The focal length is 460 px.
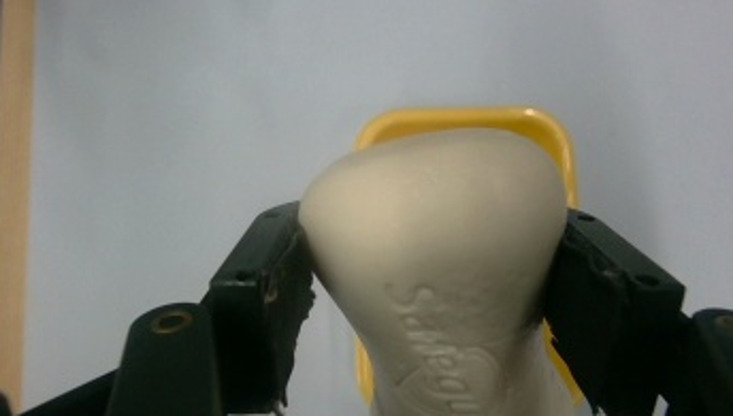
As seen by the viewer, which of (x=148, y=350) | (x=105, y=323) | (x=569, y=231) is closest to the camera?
(x=148, y=350)

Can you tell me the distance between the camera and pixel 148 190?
230mm

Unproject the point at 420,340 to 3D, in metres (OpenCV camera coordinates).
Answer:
(0.008, 0.020, 0.071)

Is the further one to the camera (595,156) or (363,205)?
(595,156)

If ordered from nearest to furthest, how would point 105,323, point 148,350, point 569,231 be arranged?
point 148,350
point 569,231
point 105,323

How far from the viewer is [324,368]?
217 mm

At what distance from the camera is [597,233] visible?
8.3cm

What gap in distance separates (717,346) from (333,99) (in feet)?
0.661

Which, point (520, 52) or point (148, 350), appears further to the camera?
point (520, 52)

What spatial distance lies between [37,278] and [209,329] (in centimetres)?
21.1

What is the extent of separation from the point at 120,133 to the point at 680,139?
0.931ft

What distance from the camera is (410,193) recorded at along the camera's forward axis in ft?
0.218

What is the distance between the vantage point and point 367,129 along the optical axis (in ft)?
0.649

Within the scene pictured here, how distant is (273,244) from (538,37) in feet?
0.707

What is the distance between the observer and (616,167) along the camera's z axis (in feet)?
0.756

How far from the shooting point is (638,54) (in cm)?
23.9

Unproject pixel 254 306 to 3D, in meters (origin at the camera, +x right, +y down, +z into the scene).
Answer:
(-0.016, 0.014, 0.068)

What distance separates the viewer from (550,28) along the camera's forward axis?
24.1 cm

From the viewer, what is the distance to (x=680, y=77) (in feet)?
0.778

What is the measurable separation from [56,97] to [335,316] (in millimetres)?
180

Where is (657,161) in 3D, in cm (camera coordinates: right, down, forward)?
(14.8, -2.4, 23.1)

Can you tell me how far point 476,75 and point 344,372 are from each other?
16.1 cm
